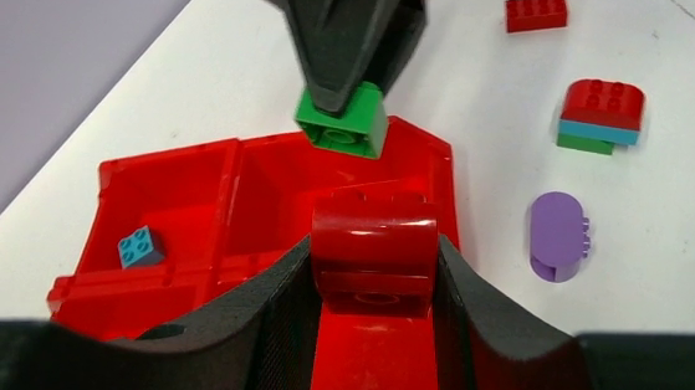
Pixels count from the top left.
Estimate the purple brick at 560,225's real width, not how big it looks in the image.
approximately 41mm
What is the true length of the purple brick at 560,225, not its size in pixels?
approximately 67mm
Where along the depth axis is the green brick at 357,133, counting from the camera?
approximately 196mm
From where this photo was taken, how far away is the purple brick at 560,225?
approximately 364mm
